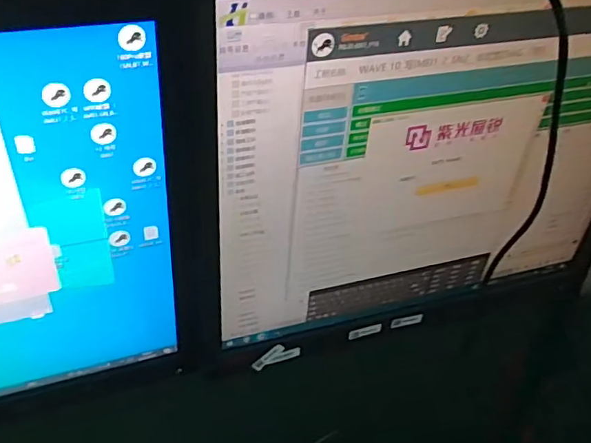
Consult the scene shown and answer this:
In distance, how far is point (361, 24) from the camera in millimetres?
307

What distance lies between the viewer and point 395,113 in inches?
14.19

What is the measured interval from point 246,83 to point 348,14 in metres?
0.067

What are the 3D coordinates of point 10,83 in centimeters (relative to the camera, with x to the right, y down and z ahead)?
(-13.7, -6.6, 25.1)

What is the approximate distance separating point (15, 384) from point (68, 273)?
0.112 meters

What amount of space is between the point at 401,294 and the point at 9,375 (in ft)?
1.040

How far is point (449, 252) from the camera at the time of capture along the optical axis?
1.513 ft

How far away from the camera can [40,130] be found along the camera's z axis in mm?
272

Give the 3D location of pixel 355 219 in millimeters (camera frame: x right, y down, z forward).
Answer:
(43, -2, 403)

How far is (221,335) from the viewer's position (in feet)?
1.402

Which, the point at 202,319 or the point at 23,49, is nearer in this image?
the point at 23,49

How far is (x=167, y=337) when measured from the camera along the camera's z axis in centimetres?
42.5

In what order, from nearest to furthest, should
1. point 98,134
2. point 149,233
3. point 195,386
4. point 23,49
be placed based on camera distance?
point 23,49 → point 98,134 → point 149,233 → point 195,386

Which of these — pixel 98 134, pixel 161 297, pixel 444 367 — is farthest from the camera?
pixel 444 367

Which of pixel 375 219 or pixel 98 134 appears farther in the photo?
pixel 375 219

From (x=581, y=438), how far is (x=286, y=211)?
0.666m

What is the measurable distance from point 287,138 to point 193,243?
0.097 m

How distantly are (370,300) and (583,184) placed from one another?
209 millimetres

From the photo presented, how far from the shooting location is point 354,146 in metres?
0.361

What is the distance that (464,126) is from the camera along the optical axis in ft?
1.271

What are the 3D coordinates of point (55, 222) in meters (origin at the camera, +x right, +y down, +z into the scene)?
(-0.142, 0.000, 0.314)

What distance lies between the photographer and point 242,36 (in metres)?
0.286

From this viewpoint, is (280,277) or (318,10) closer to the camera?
(318,10)
